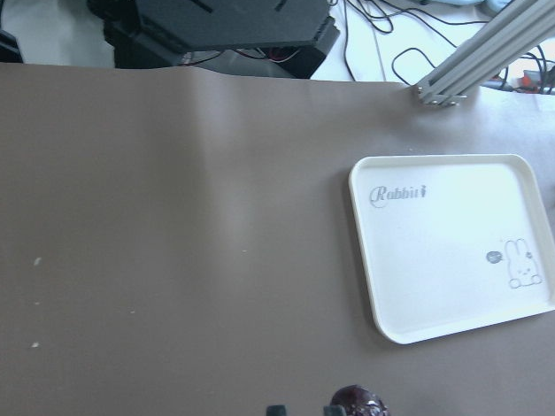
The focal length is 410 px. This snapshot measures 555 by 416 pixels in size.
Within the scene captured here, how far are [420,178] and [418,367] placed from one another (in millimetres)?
233

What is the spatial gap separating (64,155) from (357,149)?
13.04 inches

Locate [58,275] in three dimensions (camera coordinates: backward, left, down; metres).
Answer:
(-0.370, 0.197, 0.061)

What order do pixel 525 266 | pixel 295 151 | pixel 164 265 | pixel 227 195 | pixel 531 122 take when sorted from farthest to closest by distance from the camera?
1. pixel 531 122
2. pixel 525 266
3. pixel 295 151
4. pixel 227 195
5. pixel 164 265

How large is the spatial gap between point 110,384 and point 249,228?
195 mm

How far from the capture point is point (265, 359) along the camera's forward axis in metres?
0.409

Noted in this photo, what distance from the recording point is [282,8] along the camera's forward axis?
0.517 metres

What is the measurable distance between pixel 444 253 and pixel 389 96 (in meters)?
0.220

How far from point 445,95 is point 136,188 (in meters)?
0.420

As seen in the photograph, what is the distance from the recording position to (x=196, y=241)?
1.378 ft

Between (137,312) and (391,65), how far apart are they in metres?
0.591

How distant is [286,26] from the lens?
51.0 centimetres

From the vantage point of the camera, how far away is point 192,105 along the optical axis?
459mm

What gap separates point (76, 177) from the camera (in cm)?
39.9

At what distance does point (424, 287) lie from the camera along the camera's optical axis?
0.495 metres

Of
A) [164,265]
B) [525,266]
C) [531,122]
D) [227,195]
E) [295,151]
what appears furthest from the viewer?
[531,122]

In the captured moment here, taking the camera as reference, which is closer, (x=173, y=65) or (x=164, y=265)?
(x=164, y=265)

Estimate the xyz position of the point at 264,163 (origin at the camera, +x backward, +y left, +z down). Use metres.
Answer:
(-0.471, 0.015, -0.051)

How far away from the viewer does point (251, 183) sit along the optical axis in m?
0.459

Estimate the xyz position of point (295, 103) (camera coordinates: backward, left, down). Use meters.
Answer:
(-0.508, -0.022, -0.129)

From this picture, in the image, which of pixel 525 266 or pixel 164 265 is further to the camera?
pixel 525 266

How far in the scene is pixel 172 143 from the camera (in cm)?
44.1
